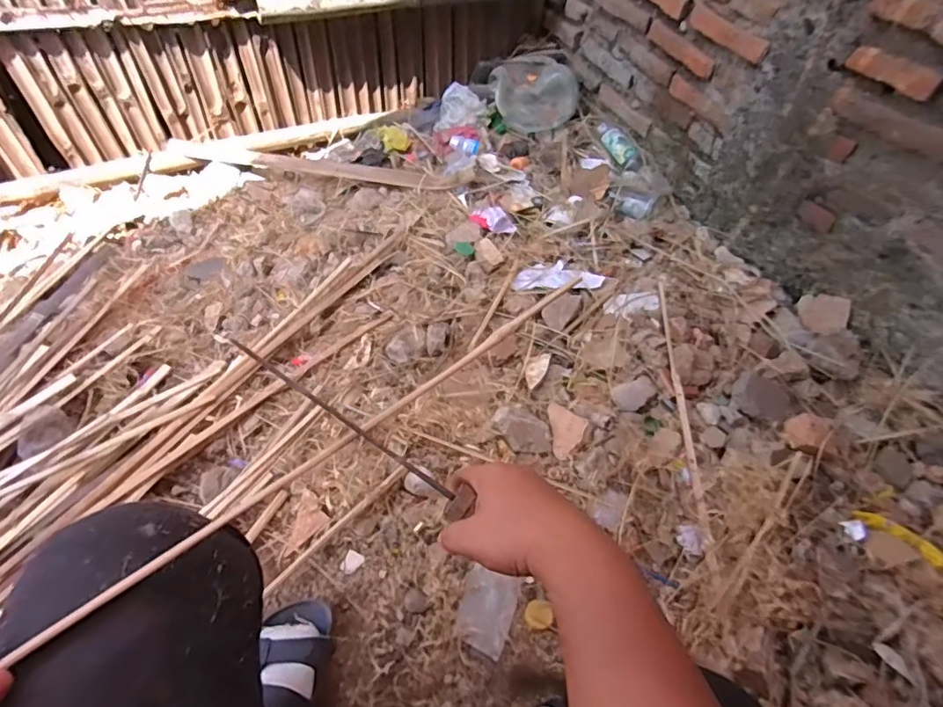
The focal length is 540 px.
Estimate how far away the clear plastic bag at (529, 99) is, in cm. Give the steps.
Opposite edges: (494, 94), (579, 94)
Actual size ≈ 23.4 cm
Apparent size = 579 - 494 = 85 px
Depth = focal length * actual size / apparent size = 540 * 23.4 / 85 = 148.7 cm
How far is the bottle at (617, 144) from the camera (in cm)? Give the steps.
Opposite edges: (602, 122), (636, 171)
Actual size ≈ 15.0 cm
Apparent size = sqrt((636 - 602)^2 + (171 - 122)^2) = 60 px
Depth = focal length * actual size / apparent size = 540 * 15.0 / 60 = 135.0 cm
